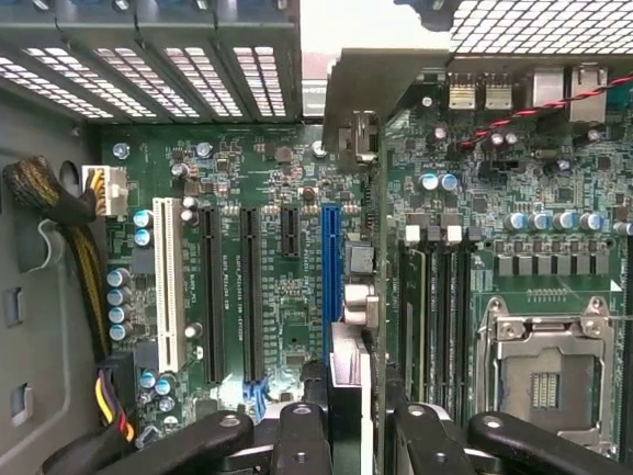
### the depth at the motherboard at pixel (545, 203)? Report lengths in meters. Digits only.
0.224

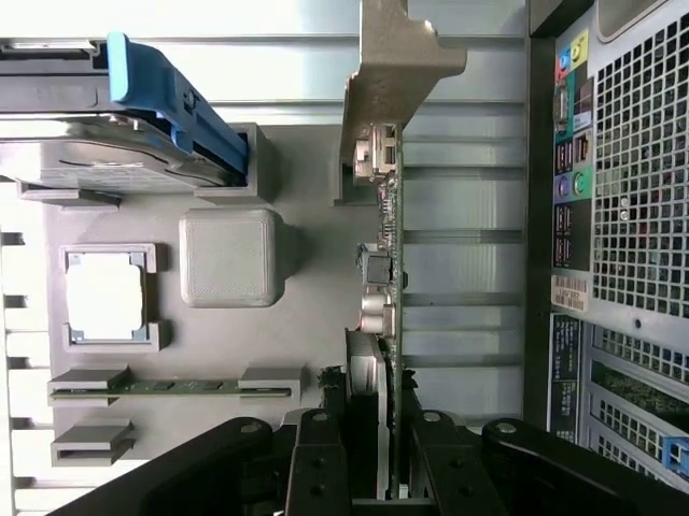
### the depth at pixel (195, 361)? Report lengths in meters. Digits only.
0.263

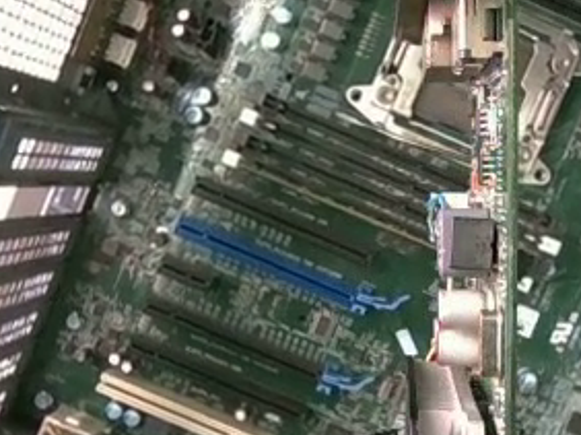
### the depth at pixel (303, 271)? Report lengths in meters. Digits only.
0.385

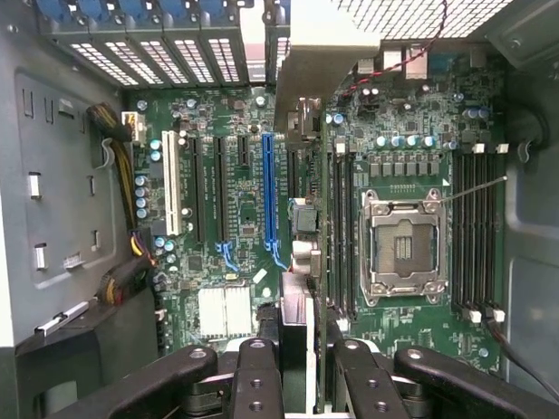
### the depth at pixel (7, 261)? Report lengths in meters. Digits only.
0.164

